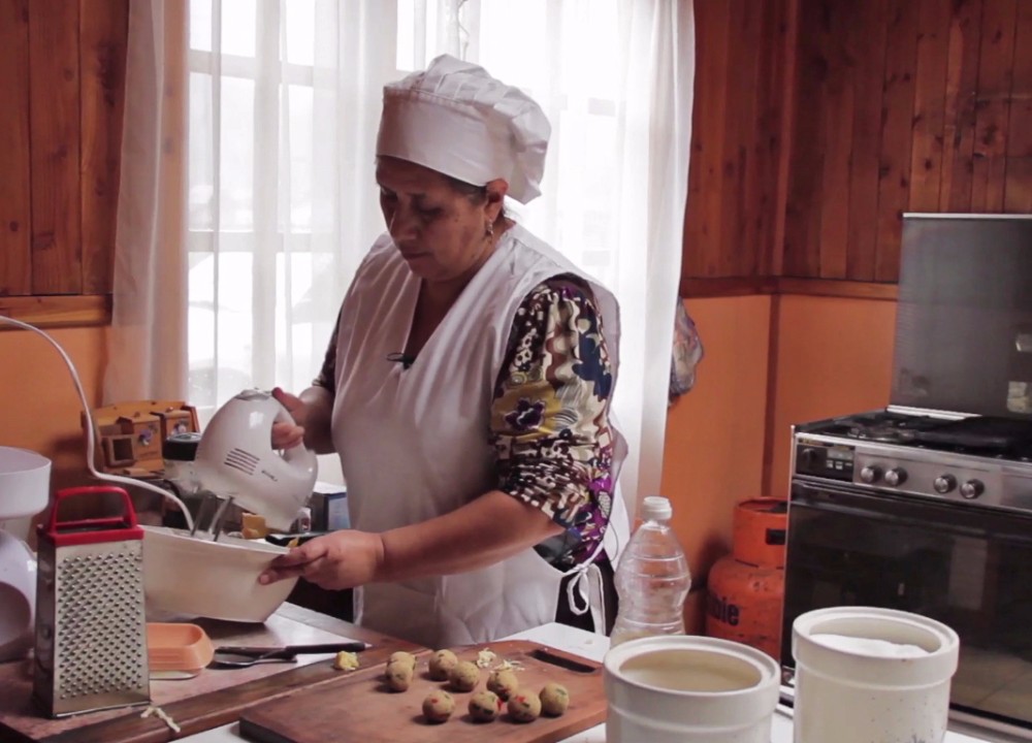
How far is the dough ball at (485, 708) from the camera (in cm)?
127.1
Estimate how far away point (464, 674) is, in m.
1.356
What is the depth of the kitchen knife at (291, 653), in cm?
151.4
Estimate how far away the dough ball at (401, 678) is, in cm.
135.9
